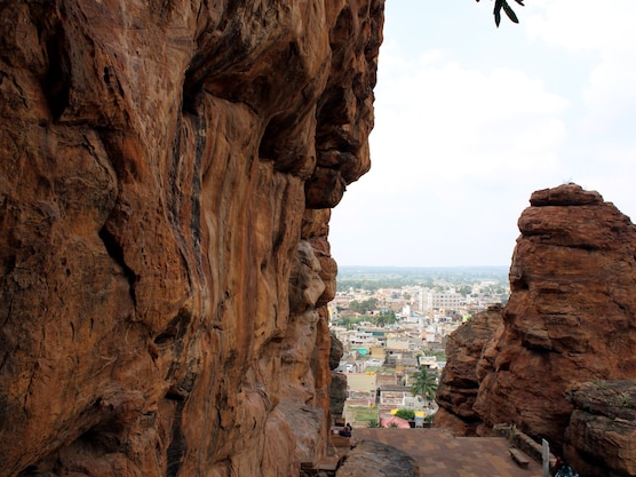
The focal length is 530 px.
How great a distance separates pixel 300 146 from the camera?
1154cm

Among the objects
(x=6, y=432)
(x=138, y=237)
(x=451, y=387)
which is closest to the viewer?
(x=6, y=432)

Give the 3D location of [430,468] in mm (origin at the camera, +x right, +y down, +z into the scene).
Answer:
(3885, 7932, 18346)

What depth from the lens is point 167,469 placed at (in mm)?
7214

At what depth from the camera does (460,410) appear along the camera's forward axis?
3054cm

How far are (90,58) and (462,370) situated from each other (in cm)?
2997

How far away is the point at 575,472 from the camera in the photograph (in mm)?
19261

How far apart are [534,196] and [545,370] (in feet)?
26.1

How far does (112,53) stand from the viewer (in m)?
4.56

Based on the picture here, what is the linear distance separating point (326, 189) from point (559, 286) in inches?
513

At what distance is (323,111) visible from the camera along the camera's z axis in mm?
14235

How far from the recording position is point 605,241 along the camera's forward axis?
75.9 ft

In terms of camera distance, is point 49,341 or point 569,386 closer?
point 49,341

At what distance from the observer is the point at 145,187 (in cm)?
507

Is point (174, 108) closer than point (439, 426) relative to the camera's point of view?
Yes

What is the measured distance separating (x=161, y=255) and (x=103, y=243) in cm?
74

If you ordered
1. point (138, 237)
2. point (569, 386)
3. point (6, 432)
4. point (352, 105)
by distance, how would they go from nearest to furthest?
point (6, 432)
point (138, 237)
point (352, 105)
point (569, 386)

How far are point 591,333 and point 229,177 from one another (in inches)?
791

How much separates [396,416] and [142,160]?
57.7 meters

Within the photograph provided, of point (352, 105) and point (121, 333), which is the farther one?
point (352, 105)

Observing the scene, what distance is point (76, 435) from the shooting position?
5.19 metres

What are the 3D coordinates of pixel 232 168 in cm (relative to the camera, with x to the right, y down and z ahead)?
(-133, -109, 825)

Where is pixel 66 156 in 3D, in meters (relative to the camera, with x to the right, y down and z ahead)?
(-2.05, -0.67, 4.32)
